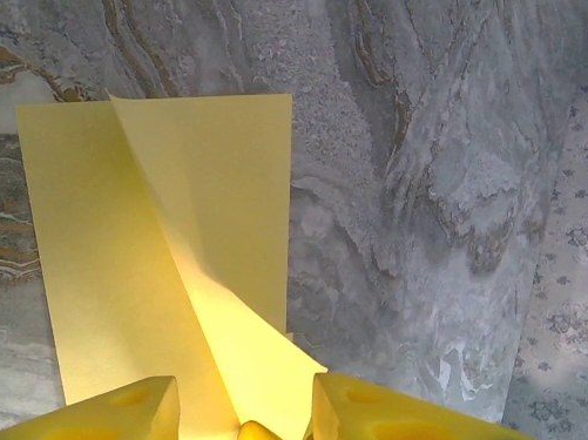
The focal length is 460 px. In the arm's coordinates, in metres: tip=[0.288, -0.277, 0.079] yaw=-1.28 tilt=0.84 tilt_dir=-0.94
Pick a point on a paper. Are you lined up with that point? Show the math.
Paper: at (161, 196)
Where the gripper would land if lowered vertically: (86, 316)
Error right in the picture ≈ 0.029 m
Error up in the picture ≈ 0.033 m
Picture right, in the arm's axes = (cos(yaw), sin(yaw)) = (cos(-1.28), sin(-1.28)) = (0.287, -0.958)
Picture up, in the arm's axes = (-sin(yaw), cos(yaw)) = (0.958, 0.287)
Move = error right × picture right + error up × picture up = 0.029 × (0.287, -0.958) + 0.033 × (0.958, 0.287) = (0.040, -0.018) m
Target = tip + move = (0.288, -0.277) + (0.040, -0.018) = (0.328, -0.295) m
Distance to move = √(0.040² + (-0.018)²) = 0.044 m
Lined up (within 0.02 m)? 0.044 ≥ 0.02, so no
